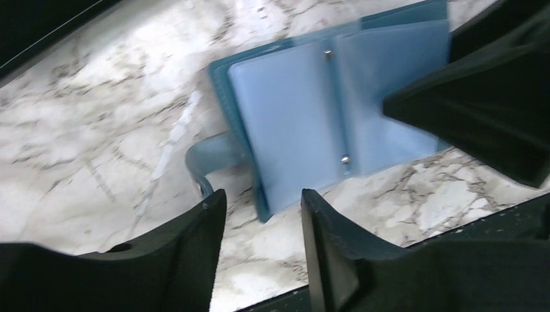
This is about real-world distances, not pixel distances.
pixel <440, 93> ↔ pixel <199, 291> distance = 5in
Euclidean distance pixel <168, 272> to pixel <342, 203> = 7in
more distant: pixel <199, 291> or pixel <127, 124> = Pixel <127, 124>
estimated depth of pixel <325, 155> = 7in
pixel <440, 93> depth estimate = 5in
